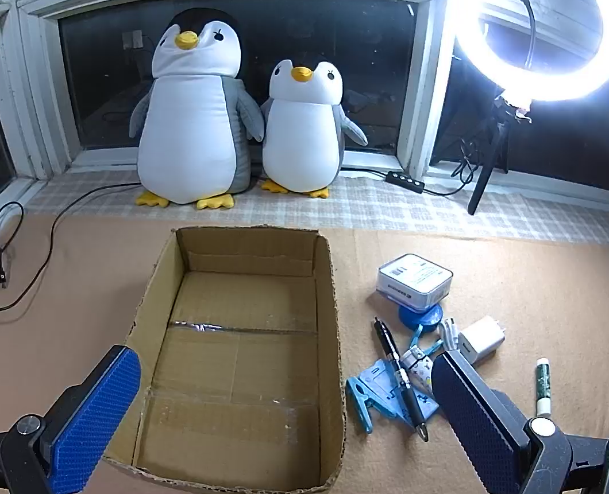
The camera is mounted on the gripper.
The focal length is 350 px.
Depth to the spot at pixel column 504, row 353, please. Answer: About 13.3 in.
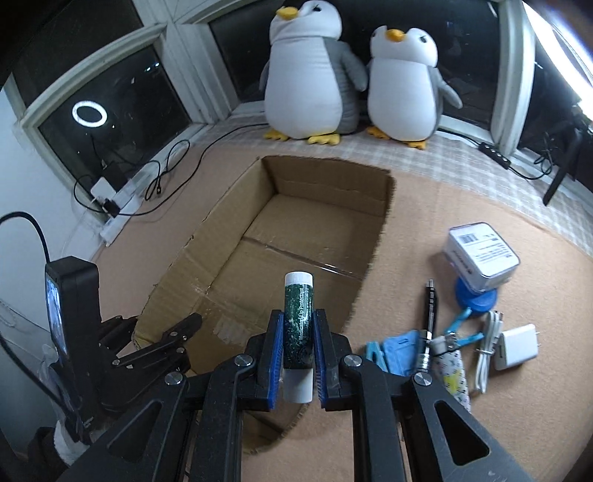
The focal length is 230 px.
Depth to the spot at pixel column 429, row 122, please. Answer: About 10.4 in.
